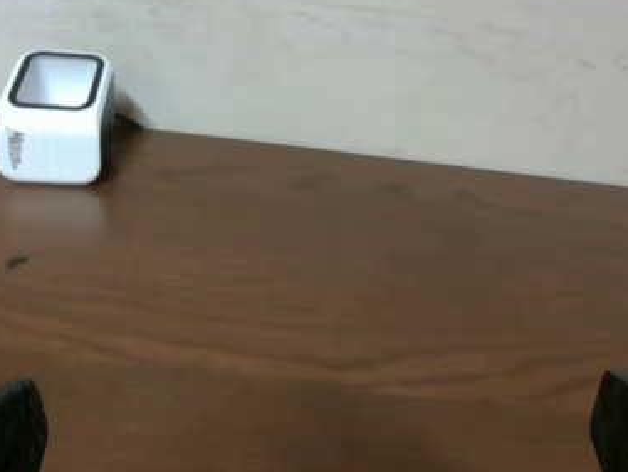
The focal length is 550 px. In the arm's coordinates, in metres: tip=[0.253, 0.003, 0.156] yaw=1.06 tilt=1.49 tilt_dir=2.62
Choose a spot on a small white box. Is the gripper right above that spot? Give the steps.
Small white box: pixel (54, 115)
Where the gripper would land: below the picture
Gap right in the picture ≈ -0.208 m
Gap up in the picture ≈ 0.377 m
Picture right, in the arm's axes = (cos(yaw), sin(yaw)) = (cos(1.06), sin(1.06)) = (0.489, 0.872)
Picture up, in the arm's axes = (-sin(yaw), cos(yaw)) = (-0.872, 0.489)
Move = gap right * picture right + gap up * picture up = -0.208 * (0.489, 0.872) + 0.377 * (-0.872, 0.489) = (-0.430, 0.003) m
Goal = tip + move = (0.253, 0.003) + (-0.430, 0.003) = (-0.177, 0.006) m
Distance to move = sqrt((-0.430)^2 + 0.003^2) = 0.430 m
Lined up (within 0.02 m)? 0.430 >= 0.02, so no
